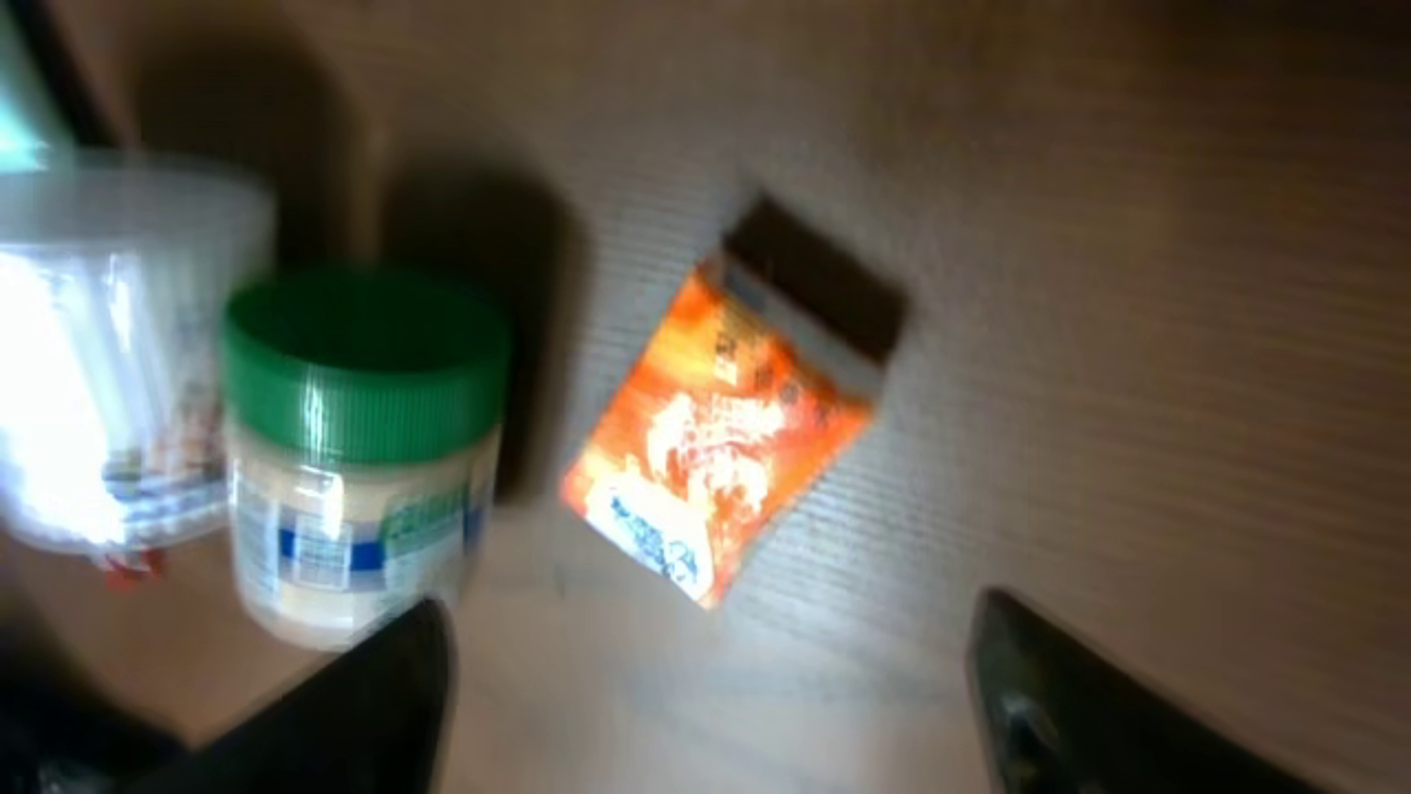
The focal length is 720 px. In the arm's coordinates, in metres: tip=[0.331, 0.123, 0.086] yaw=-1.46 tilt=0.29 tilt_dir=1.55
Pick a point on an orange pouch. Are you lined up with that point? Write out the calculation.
Orange pouch: pixel (741, 404)
Where the gripper would land: (789, 442)
Gap right in the image ≈ -0.010 m
Gap up in the image ≈ 0.007 m
Image right, in the arm's axes = (cos(yaw), sin(yaw)) = (cos(-1.46), sin(-1.46)) = (0.111, -0.994)
Image up, in the arm's axes = (-sin(yaw), cos(yaw)) = (0.994, 0.111)
Move = gap right × image right + gap up × image up = -0.010 × (0.111, -0.994) + 0.007 × (0.994, 0.111) = (0.006, 0.011) m
Goal = tip + move = (0.331, 0.123) + (0.006, 0.011) = (0.337, 0.134) m
Distance to move = √(0.006² + 0.011²) = 0.013 m
Lined up (within 0.02 m)? 0.013 < 0.02, so yes
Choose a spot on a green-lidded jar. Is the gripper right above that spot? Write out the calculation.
Green-lidded jar: pixel (364, 351)
Where the gripper would land: (789, 442)
Gap right in the image ≈ -0.093 m
Gap up in the image ≈ 0.016 m
Image right, in the arm's axes = (cos(yaw), sin(yaw)) = (cos(-1.46), sin(-1.46)) = (0.111, -0.994)
Image up, in the arm's axes = (-sin(yaw), cos(yaw)) = (0.994, 0.111)
Move = gap right × image right + gap up × image up = -0.093 × (0.111, -0.994) + 0.016 × (0.994, 0.111) = (0.006, 0.094) m
Goal = tip + move = (0.331, 0.123) + (0.006, 0.094) = (0.337, 0.217) m
Distance to move = √(0.006² + 0.094²) = 0.094 m
Lined up (within 0.02 m)? 0.094 ≥ 0.02, so no
